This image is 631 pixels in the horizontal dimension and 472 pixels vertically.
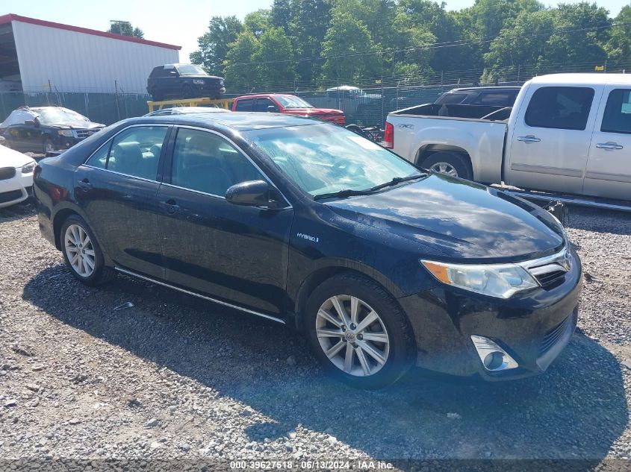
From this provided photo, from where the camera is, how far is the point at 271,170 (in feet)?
12.2

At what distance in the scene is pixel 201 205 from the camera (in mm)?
3982

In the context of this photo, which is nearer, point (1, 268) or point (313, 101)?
point (1, 268)

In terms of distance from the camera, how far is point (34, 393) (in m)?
3.49

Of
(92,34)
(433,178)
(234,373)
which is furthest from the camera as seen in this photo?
(92,34)

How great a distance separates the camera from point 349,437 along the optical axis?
9.69 ft

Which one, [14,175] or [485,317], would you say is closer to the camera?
[485,317]

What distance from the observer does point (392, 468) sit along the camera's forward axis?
8.87 feet

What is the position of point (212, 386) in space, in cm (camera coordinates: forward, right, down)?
(350, -67, 98)

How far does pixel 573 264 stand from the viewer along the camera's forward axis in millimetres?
3465

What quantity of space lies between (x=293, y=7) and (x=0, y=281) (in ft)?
248

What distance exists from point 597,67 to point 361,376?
22.9 metres

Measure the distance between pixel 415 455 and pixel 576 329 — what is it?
182cm

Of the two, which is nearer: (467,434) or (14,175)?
(467,434)

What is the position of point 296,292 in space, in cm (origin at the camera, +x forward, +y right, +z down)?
(354, -12, 37)

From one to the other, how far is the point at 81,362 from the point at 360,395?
2.02 metres

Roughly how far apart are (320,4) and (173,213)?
238 ft

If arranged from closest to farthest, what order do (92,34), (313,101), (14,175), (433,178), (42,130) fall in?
(433,178), (14,175), (42,130), (313,101), (92,34)

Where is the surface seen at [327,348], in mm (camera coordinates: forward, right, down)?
(3475, 77, 730)

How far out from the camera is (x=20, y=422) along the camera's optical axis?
319 centimetres

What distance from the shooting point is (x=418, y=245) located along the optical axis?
10.2 ft

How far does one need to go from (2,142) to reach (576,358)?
751 inches

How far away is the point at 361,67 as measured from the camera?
54156mm
